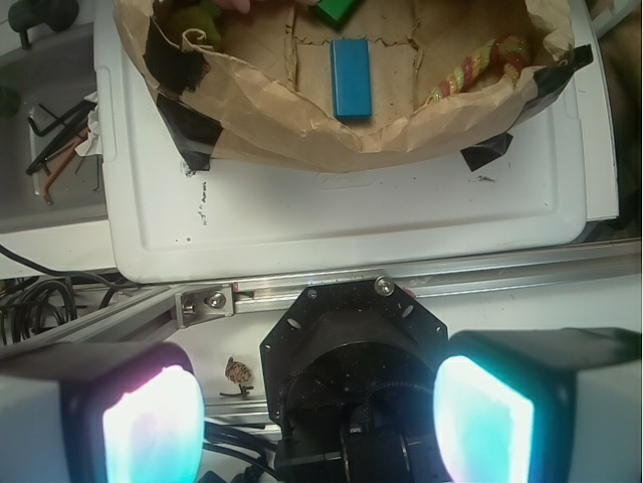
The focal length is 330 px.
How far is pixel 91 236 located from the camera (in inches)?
12.04

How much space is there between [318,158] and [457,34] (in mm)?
202

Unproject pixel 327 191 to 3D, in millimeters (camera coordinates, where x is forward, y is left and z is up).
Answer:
(290, -19, 47)

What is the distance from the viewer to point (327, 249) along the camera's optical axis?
0.953ft

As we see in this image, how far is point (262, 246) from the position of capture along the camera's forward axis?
29.2cm

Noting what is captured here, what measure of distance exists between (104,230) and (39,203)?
11.8 centimetres

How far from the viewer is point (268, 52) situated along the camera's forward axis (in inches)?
11.26

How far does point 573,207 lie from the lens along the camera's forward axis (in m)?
0.281

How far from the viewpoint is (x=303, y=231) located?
0.291 meters

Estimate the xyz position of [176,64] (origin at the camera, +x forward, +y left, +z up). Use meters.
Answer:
(0.152, 0.061, 0.086)

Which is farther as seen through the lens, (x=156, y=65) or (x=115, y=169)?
(x=115, y=169)

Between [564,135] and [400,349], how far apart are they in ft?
0.812

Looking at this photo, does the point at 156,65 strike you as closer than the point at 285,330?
Yes

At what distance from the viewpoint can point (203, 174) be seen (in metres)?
0.293

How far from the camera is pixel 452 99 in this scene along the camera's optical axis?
155 mm

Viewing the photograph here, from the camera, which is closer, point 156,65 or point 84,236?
point 156,65

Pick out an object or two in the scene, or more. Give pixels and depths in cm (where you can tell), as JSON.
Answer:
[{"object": "multicolored rope", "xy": [475, 66]}, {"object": "paper bag", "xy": [302, 117], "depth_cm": 15.3}]

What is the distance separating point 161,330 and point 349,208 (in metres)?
0.178
